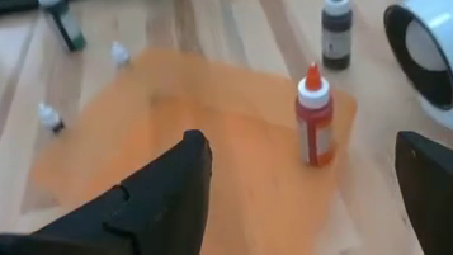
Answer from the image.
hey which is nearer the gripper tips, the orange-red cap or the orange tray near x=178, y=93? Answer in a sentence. I'd say the orange-red cap.
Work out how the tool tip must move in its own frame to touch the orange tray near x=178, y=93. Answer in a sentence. You'd move 0.117 m to the left, 0.140 m down and 0.365 m forward.
